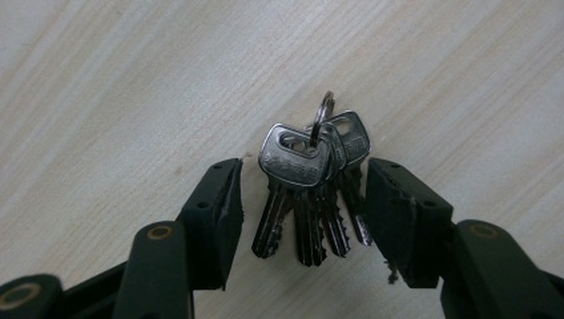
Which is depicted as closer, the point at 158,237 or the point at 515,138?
the point at 158,237

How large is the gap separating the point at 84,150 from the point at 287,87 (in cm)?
8.7

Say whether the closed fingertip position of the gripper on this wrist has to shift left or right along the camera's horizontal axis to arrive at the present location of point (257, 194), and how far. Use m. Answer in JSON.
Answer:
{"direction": "left", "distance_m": 0.019}

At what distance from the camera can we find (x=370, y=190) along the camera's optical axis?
0.297 feet

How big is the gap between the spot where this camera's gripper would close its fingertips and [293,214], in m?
0.01

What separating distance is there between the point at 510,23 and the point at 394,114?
54 millimetres

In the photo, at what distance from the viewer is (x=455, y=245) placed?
64 millimetres

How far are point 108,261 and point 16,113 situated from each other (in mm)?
72

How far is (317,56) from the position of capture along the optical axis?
4.39 inches

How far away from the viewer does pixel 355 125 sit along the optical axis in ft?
0.36

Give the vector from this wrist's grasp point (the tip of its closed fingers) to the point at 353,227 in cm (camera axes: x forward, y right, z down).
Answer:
(0.0, 1.8, 1.9)

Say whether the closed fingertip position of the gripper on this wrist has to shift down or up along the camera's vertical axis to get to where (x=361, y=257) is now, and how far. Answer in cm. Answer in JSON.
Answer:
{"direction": "down", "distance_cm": 3.1}

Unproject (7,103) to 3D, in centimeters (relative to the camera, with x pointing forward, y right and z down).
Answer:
(11.9, -11.3, -2.4)

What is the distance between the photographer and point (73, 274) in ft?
0.40

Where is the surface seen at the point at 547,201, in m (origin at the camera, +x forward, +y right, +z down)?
(0.110, 0.102, 0.016)

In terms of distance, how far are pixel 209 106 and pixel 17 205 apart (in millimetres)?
92

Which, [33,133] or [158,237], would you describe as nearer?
[158,237]

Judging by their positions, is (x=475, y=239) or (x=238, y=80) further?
(x=238, y=80)

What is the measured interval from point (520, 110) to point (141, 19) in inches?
5.96

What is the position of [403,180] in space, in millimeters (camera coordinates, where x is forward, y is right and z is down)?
(80, 34, 6)

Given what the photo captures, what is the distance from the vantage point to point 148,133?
11.6cm

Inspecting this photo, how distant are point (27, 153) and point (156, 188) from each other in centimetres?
5.7

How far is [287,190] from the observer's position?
11.1 centimetres

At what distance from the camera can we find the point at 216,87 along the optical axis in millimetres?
114

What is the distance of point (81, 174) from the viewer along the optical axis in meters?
0.12
